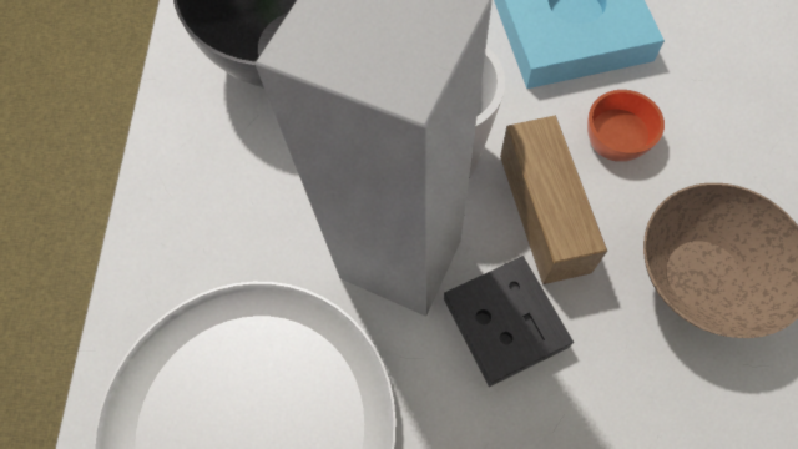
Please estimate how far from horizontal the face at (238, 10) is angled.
48°
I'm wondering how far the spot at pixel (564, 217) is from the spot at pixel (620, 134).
11.4cm
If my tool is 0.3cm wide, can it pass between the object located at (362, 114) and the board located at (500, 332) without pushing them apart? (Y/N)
Y
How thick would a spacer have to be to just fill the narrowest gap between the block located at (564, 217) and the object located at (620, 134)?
3.0cm
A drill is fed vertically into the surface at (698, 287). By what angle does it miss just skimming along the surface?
90°
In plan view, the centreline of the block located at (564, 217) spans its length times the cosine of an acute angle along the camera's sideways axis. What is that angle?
77°
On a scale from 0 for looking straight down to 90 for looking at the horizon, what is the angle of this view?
23°
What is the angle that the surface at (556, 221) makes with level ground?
0°
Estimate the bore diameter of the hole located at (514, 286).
0.7cm
